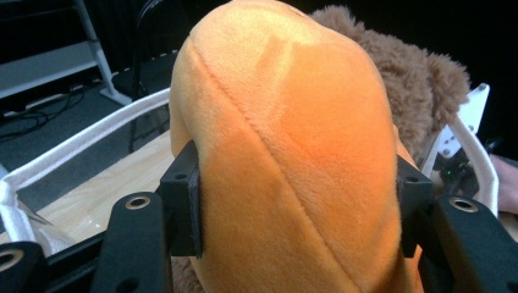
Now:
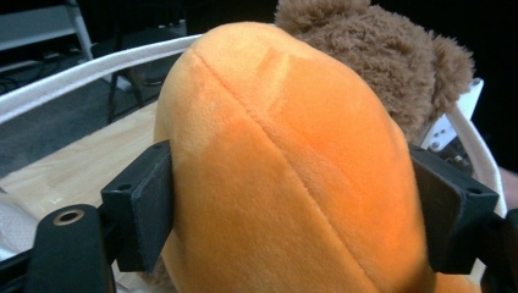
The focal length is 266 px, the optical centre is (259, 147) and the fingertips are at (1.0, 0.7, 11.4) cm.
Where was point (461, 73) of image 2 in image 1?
[457, 86]
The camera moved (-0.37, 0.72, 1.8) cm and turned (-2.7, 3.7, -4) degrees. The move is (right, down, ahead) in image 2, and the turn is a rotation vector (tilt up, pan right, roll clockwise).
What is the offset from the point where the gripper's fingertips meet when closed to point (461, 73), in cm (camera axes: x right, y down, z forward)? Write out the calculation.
Match in image 1: (457, 86)
Lens distortion: small
Corrected for the turn = (457, 86) rotated by (2.7, -3.7, 4) degrees = (437, 89)
Parallax in x = 437 - 461 = -24 px
Pixels from centre = 437 - 259 = 178 px
Depth = (focal length × move right - pixels from centre × move ahead) / parallax = (266 × (-0.37) - 178 × 1.8) / (-24) = (-98.42 - 320.4) / (-24) = -418.82 / (-24) = 17.5 cm
Right of the camera ≈ 13.5 cm
Down from the camera ≈ -4.9 cm
From the fingertips = (right, down, depth) - fingertips = (13.5, -4.9, 17.5) - (1.0, 0.7, 11.4) = (12.5, -5.6, 6.1) cm
Would the fingertips close on that exact spot? no
